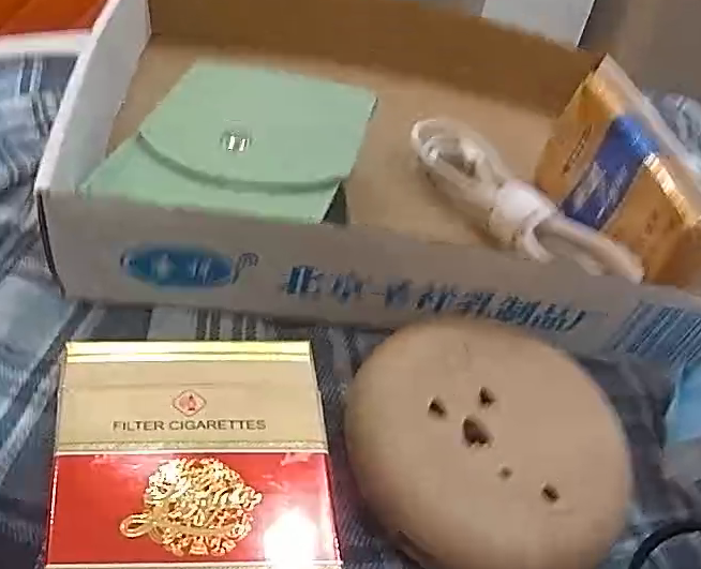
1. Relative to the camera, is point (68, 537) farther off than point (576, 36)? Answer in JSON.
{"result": false}
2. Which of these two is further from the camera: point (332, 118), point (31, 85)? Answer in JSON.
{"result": "point (31, 85)"}
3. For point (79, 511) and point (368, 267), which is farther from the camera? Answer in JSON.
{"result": "point (368, 267)"}
